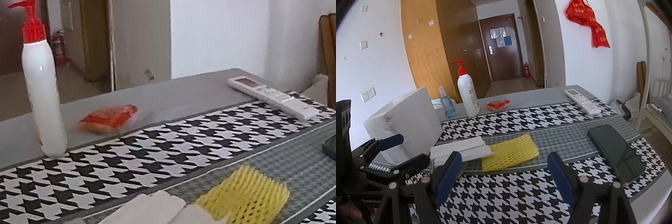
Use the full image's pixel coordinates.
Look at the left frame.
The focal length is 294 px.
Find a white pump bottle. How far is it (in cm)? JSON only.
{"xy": [43, 89], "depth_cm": 30.7}
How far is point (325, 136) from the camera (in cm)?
37.0
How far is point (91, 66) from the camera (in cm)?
269.0
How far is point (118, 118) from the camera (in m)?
0.387
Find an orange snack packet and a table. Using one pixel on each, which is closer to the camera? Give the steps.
Orange snack packet: at (110, 117), depth ≈ 39.0 cm
Table: at (176, 94), depth ≈ 51.0 cm
Comparison: 39.0 < 51.0
Closer to the camera: orange snack packet
